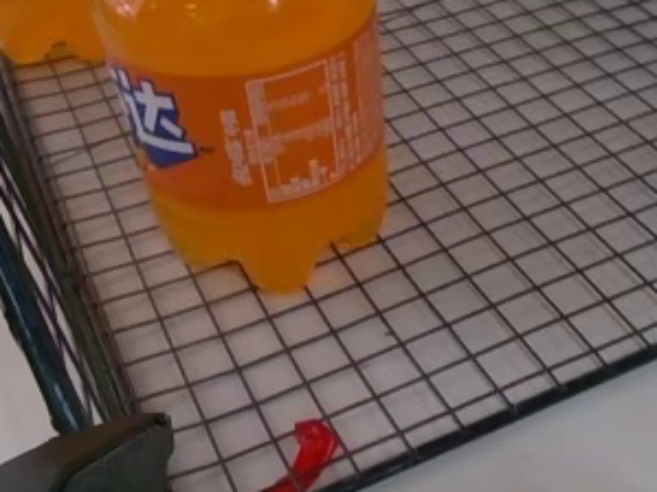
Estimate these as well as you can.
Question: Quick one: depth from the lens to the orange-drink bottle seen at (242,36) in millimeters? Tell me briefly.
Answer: I'd say 180 mm.

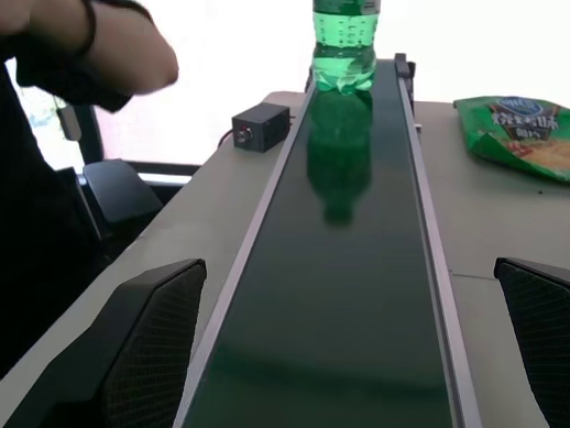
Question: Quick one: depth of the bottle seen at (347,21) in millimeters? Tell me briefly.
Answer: I'd say 375 mm.

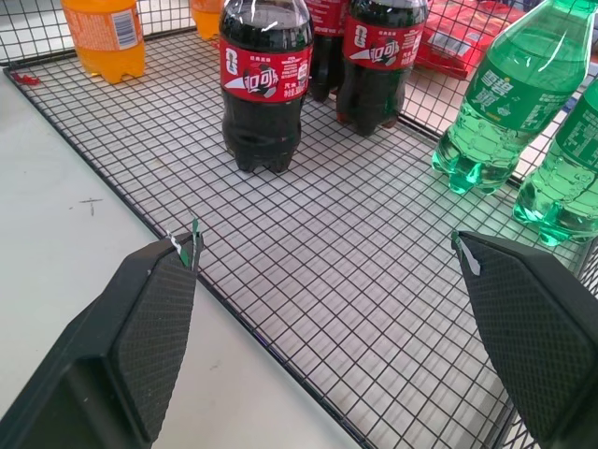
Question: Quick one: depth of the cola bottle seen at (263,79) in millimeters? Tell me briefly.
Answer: I'd say 236 mm.

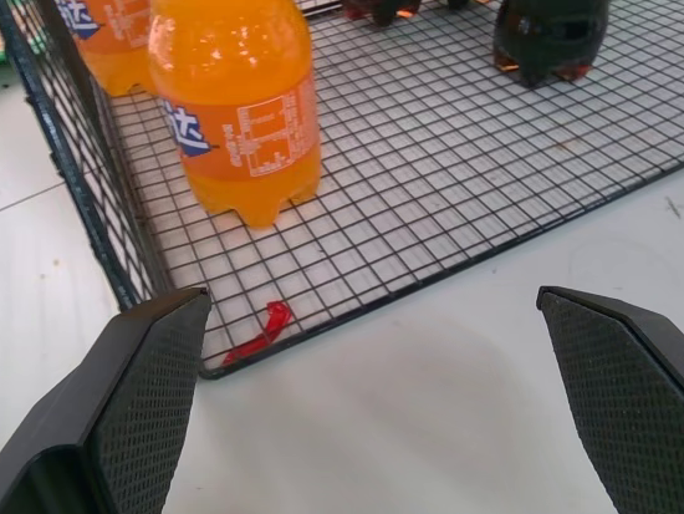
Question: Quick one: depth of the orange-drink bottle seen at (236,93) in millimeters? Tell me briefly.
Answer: I'd say 171 mm.

